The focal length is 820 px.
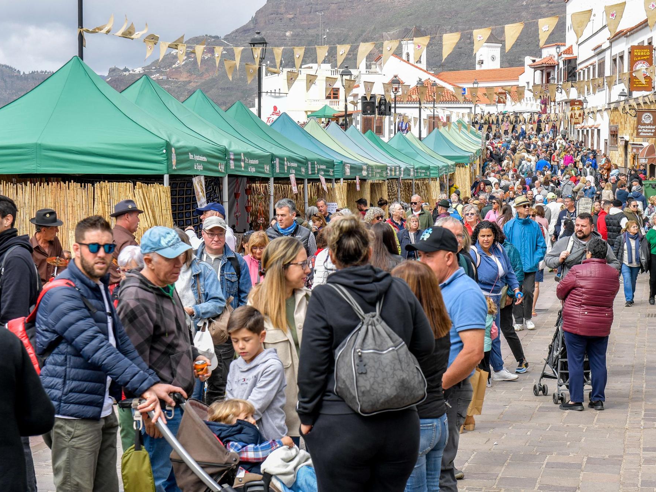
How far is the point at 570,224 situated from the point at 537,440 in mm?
7843

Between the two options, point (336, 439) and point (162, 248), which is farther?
point (162, 248)

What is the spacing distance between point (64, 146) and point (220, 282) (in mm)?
3947

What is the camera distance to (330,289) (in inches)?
127

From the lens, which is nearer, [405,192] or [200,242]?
[200,242]

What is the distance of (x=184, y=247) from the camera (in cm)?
413

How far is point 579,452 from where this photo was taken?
640 centimetres

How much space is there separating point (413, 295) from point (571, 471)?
3.18 metres

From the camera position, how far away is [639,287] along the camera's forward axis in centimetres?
1773

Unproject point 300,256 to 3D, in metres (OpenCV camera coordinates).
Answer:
(-0.16, 0.06, 4.88)

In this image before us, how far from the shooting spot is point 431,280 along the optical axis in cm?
384

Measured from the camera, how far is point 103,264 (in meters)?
3.88

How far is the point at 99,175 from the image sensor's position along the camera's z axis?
39.1 ft

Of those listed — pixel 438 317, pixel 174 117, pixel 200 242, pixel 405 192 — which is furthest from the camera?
pixel 405 192

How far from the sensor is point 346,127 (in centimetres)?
2899

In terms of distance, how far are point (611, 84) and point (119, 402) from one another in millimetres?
24691

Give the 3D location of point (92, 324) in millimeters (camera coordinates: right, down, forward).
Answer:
(-1075, 356, 3760)

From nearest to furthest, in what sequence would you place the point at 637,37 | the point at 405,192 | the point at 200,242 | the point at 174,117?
the point at 200,242
the point at 174,117
the point at 405,192
the point at 637,37

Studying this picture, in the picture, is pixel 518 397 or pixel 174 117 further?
pixel 174 117

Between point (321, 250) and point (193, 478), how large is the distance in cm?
427

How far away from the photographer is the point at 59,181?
10.8m

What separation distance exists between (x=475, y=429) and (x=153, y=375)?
13.0ft

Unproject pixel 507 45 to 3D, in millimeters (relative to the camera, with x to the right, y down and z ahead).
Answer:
(3335, -3728, 15223)
